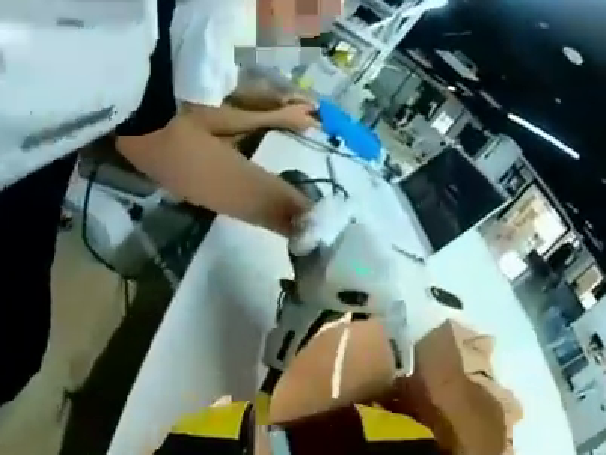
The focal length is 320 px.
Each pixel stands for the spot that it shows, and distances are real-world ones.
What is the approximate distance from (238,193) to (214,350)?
164mm

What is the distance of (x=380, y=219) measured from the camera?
743mm

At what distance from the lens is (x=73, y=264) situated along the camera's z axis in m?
0.374

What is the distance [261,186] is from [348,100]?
191.2 centimetres

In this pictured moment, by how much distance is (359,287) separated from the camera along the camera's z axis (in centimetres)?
20.7

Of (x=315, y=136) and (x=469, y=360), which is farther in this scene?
(x=315, y=136)

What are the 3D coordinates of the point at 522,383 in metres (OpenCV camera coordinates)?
(0.566, 0.381, 0.595)

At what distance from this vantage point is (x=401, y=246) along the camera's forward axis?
69.5 cm

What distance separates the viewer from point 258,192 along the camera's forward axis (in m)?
0.335

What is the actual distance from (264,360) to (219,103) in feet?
2.158

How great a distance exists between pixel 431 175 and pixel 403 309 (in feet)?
2.325

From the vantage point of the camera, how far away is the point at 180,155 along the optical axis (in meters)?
0.327

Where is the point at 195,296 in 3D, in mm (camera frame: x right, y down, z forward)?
(-115, 72, 319)

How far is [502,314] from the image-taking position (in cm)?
84.3

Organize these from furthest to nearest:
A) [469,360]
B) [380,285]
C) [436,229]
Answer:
[436,229] > [469,360] > [380,285]

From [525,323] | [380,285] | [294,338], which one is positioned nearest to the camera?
[380,285]

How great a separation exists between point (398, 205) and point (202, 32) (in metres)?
0.702

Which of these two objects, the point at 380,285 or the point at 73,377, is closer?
the point at 380,285

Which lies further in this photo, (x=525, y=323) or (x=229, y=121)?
(x=525, y=323)

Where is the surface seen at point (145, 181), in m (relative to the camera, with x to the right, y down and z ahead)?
(-0.427, -0.133, 0.786)

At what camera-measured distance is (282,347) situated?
0.800ft

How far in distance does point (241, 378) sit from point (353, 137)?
1000mm

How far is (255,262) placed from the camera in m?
0.412
